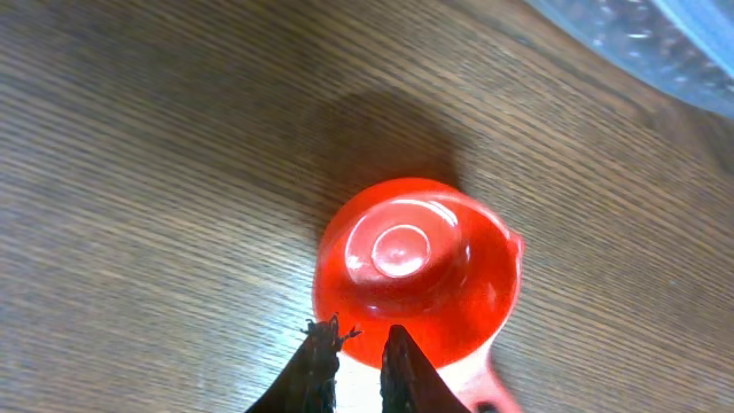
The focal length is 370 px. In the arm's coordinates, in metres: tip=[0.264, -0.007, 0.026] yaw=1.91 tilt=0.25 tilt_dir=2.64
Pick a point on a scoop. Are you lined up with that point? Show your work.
Scoop: pixel (421, 251)
Where the gripper would land: (348, 295)
Offset right in the picture ≈ 0.024 m
Offset up in the picture ≈ 0.013 m
Picture right, in the arm's axes = (cos(yaw), sin(yaw)) = (cos(1.91), sin(1.91)) = (-0.333, 0.943)
Picture up, in the arm's axes = (-sin(yaw), cos(yaw)) = (-0.943, -0.333)
Move = offset right × picture right + offset up × picture up = 0.024 × (-0.333, 0.943) + 0.013 × (-0.943, -0.333) = (-0.020, 0.018) m
New position = tip + move = (0.264, -0.007) + (-0.020, 0.018) = (0.244, 0.011) m
Length of the move = √((-0.020)² + 0.018²) = 0.027 m
Lined up (within 0.02 m)? 0.027 ≥ 0.02, so no
